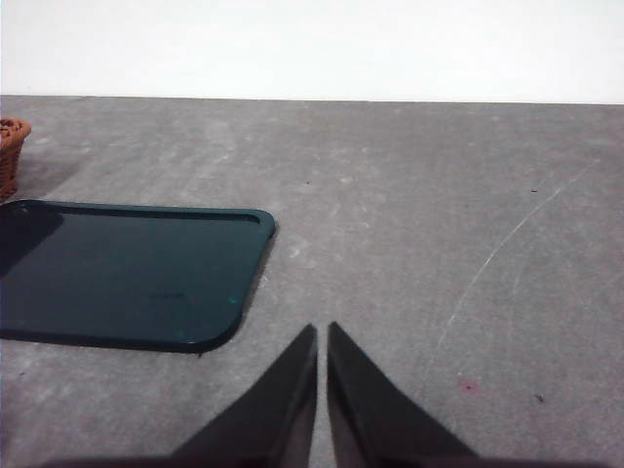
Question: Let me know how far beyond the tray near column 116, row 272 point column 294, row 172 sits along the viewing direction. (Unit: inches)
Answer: 5.9

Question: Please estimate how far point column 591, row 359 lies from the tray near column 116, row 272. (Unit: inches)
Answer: 12.8

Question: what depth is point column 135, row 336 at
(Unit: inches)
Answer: 10.9

